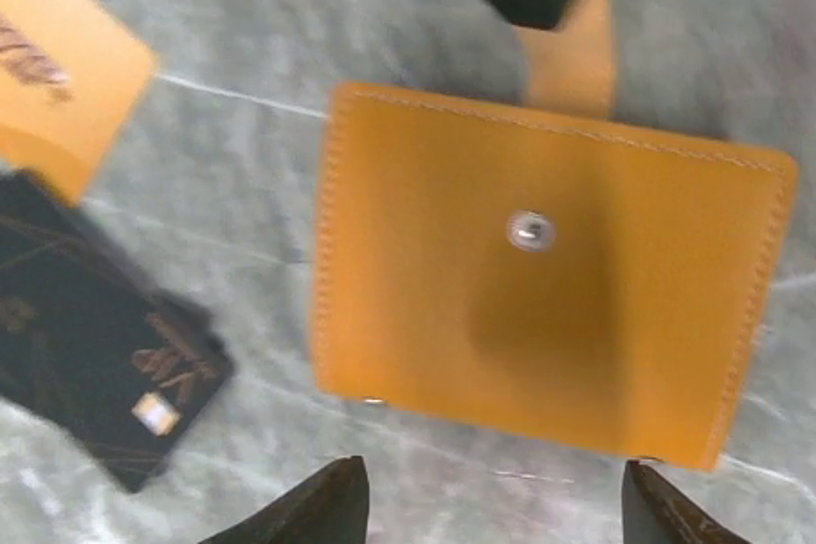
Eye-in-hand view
Operator: If the image gets a direction arrow showing which way the black card at x=78, y=328 must move to reach the gripper, does it point left or right?
Robot: right
Operator: Cutting away the image from the top down, is the black card at x=78, y=328 gone before the orange card at x=6, y=58?
Robot: no
